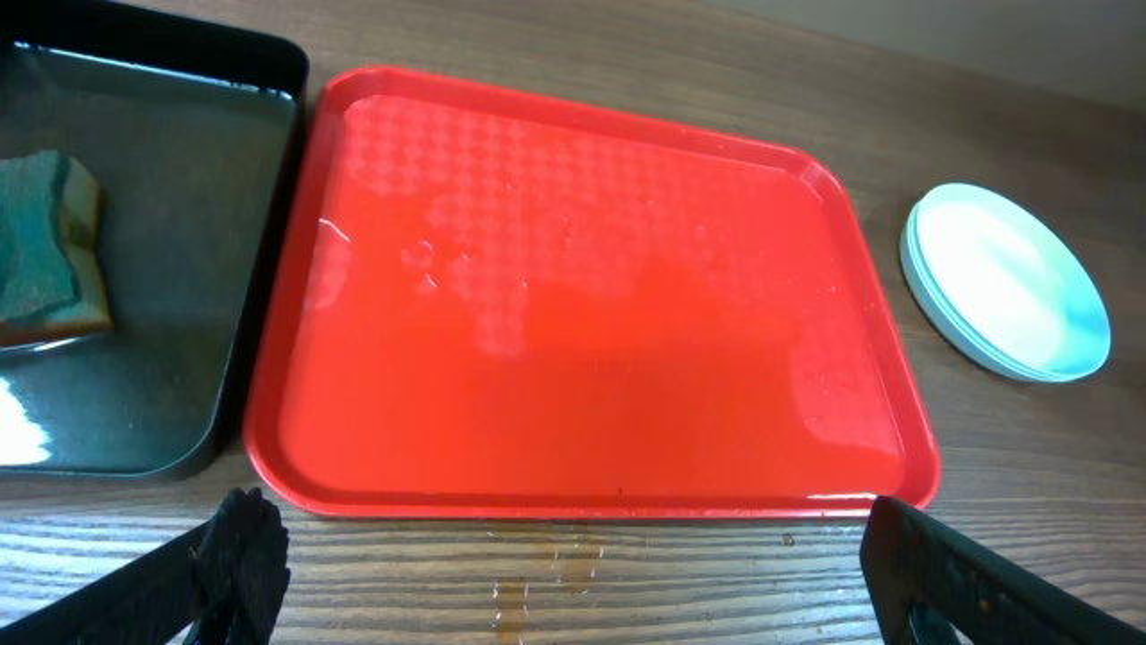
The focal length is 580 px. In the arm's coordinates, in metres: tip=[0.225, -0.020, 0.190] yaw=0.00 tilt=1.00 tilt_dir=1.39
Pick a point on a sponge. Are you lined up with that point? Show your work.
Sponge: at (54, 301)
Going straight down, the gripper lands at: (450, 608)
Error right in the picture ≈ -0.189 m
Error up in the picture ≈ 0.114 m
Picture right, in the arm's axes = (cos(yaw), sin(yaw)) = (cos(0.00), sin(0.00)) = (1.000, 0.000)
Picture up, in the arm's axes = (-sin(yaw), cos(yaw)) = (0.000, 1.000)
Move = error right × picture right + error up × picture up = -0.189 × (1.000, 0.000) + 0.114 × (0.000, 1.000) = (-0.189, 0.114) m
New position = tip + move = (0.225, -0.020) + (-0.189, 0.114) = (0.036, 0.094) m
Length of the move = √((-0.189)² + 0.114²) = 0.221 m
Lined up (within 0.02 m)? 0.221 ≥ 0.02, so no
